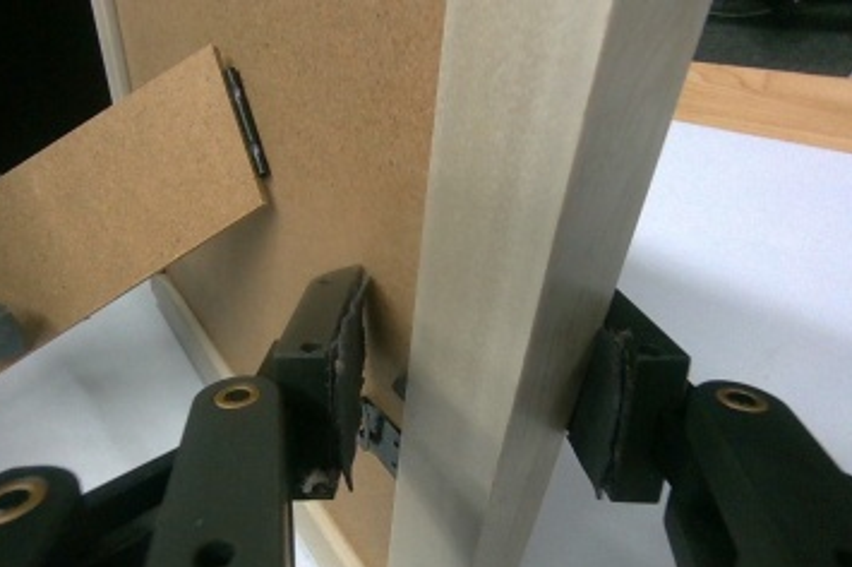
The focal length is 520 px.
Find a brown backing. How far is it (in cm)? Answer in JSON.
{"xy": [128, 193], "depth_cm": 16.7}
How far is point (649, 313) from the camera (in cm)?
20.9
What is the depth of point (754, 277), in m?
0.207
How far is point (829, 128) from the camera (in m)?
0.281
